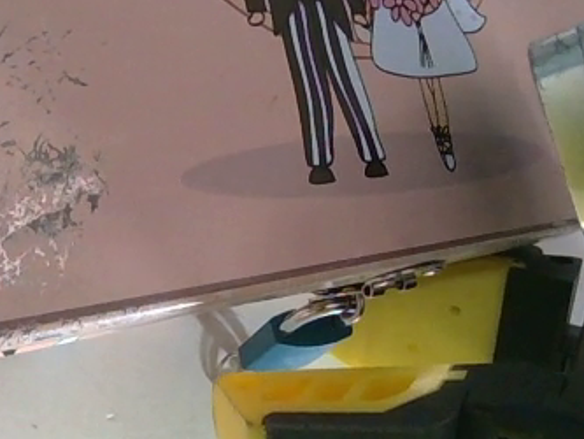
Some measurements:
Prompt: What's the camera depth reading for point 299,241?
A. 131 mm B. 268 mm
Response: A. 131 mm

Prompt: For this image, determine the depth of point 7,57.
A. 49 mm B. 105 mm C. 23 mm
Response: B. 105 mm

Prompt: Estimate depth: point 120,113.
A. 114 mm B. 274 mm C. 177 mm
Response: A. 114 mm

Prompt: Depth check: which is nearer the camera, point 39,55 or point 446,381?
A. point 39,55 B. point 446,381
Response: A. point 39,55

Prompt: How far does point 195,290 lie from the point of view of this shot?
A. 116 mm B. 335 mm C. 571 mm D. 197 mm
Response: A. 116 mm

